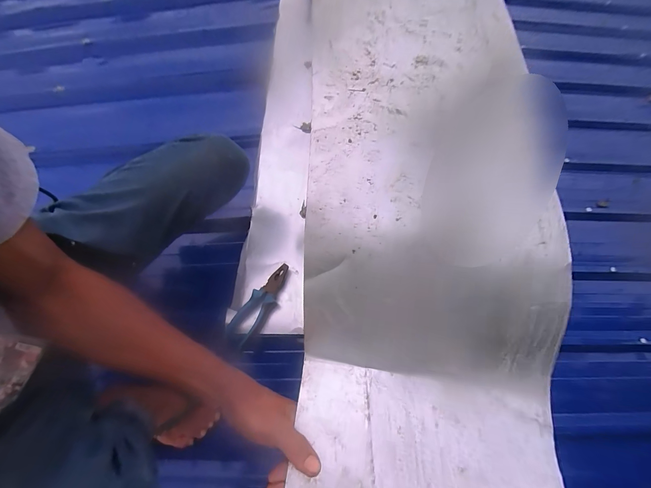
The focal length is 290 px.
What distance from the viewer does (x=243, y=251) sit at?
2.158 ft

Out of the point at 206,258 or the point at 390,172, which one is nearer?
the point at 390,172

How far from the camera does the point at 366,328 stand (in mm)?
341

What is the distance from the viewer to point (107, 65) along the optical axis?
105.1 cm

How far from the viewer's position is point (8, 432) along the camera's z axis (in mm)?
249

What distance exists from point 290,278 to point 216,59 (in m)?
0.817

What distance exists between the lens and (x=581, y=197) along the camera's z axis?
1.223m

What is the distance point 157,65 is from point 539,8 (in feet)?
7.080

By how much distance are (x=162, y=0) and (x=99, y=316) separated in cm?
142.9

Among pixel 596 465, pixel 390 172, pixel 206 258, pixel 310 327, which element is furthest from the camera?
pixel 596 465

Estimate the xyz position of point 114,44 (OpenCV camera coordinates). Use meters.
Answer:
(-0.782, -0.739, 1.069)

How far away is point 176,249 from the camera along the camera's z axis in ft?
2.251

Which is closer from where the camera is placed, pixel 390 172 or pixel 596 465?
pixel 390 172

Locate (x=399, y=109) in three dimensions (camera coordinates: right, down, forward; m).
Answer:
(0.086, -0.157, 0.336)

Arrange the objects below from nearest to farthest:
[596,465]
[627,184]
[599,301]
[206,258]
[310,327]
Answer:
[310,327] → [206,258] → [596,465] → [599,301] → [627,184]

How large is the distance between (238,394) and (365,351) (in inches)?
5.97

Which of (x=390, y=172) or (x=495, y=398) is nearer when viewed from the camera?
(x=390, y=172)

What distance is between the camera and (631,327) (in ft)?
3.369

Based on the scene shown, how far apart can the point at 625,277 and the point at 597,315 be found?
0.219m

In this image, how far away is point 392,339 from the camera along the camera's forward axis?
34.1 centimetres

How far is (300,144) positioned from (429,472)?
0.683m

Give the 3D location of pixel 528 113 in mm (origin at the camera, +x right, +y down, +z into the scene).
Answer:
(242, -156, 343)

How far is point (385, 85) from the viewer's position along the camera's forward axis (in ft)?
1.127
